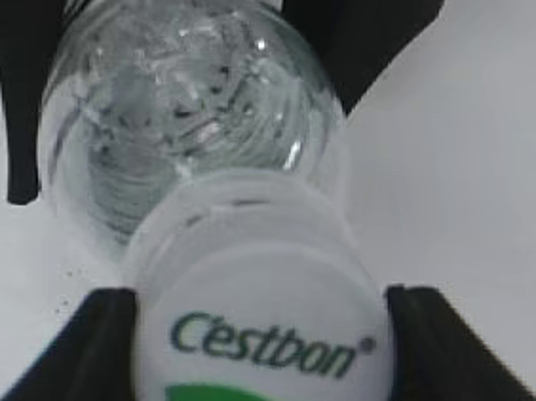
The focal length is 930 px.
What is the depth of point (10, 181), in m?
0.202
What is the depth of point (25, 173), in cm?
20.0
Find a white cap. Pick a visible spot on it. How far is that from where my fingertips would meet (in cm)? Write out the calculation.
Where the fingertips would meet: pixel (265, 364), depth ≈ 12.1 cm
White cap: pixel (263, 337), depth ≈ 10.4 cm
Forward = object depth - fingertip depth = 10.4 - 12.1 = -1.7 cm
Right of the fingertips ≈ 0.0 cm
Down from the fingertips ≈ -0.7 cm
Straight-line distance = √(forward² + right² + down²) = √((-1.7)² + 0.0² + (-0.7)²) = 1.8 cm
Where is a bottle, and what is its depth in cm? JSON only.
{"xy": [191, 147], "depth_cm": 17.0}
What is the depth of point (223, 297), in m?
0.103
